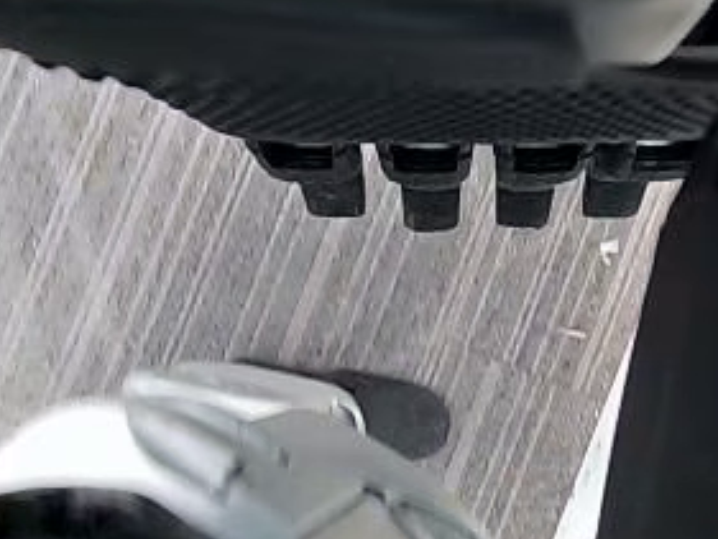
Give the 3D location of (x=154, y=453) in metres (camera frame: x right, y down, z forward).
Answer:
(-0.031, 0.029, 0.121)

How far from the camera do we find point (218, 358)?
0.627 meters

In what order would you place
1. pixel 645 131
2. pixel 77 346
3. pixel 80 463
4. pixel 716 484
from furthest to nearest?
pixel 77 346 > pixel 80 463 > pixel 645 131 > pixel 716 484

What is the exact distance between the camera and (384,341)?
63.2 centimetres

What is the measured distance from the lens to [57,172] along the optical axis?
629mm

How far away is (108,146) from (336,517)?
569 mm

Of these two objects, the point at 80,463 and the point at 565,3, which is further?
the point at 80,463

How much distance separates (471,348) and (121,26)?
1.926ft

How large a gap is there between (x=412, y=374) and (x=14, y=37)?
577 mm

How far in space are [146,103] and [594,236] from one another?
37.5cm

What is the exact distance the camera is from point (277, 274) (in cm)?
63.2

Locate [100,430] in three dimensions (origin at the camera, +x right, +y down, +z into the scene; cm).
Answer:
(-4.3, 2.8, 13.5)

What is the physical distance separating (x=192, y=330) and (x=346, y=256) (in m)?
0.135

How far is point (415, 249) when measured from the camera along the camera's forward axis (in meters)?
0.637

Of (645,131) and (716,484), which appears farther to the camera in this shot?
(645,131)

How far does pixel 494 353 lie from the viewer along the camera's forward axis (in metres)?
0.632

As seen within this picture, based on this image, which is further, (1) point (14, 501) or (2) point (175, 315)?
(2) point (175, 315)

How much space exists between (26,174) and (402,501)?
1.861 ft

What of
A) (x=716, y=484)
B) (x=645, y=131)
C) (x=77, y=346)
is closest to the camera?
(x=716, y=484)

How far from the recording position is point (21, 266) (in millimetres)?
625

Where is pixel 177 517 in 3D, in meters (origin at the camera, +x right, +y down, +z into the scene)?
(-0.020, 0.028, 0.087)

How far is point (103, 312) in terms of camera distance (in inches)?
24.65

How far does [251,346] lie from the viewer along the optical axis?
24.76 inches
